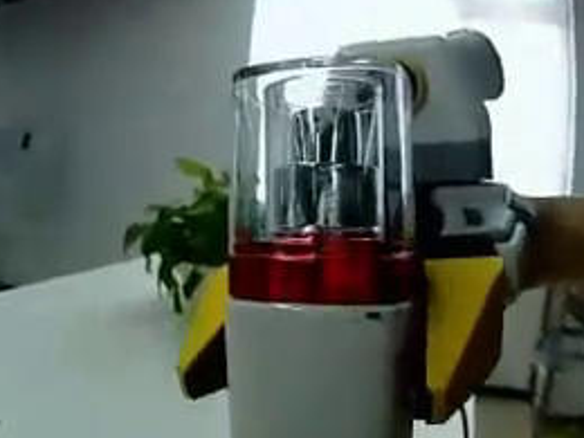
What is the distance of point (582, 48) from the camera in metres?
2.026

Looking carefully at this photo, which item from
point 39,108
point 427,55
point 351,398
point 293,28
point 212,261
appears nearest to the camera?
point 351,398

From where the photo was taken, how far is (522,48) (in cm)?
217.7

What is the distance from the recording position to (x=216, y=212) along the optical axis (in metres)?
1.013

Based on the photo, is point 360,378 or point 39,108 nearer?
point 360,378

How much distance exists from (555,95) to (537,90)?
101mm

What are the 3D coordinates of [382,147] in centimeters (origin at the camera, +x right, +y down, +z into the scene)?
(1.7, -1.4, 8.9)

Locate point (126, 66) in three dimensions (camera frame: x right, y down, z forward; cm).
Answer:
(-109.3, -101.1, 289.4)

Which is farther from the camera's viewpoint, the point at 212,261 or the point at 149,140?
the point at 149,140

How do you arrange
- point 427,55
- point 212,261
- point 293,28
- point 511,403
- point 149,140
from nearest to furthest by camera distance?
point 427,55, point 212,261, point 511,403, point 293,28, point 149,140

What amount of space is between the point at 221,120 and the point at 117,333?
1.951 metres

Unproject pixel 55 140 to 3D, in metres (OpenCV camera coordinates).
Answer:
(-1.713, -0.579, 3.100)

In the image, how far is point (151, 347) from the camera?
86.5 cm

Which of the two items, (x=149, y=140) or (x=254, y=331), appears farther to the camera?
(x=149, y=140)

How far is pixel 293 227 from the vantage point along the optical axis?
89 millimetres

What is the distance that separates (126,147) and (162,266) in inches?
83.35

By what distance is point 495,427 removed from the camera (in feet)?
6.459

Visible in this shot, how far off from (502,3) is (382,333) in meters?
2.651

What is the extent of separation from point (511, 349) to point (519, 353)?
0.195ft

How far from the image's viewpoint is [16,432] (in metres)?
0.504

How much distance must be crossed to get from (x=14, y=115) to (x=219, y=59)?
1.841m

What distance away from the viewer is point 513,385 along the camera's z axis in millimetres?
2257

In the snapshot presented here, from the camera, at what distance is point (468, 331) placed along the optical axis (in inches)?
3.66
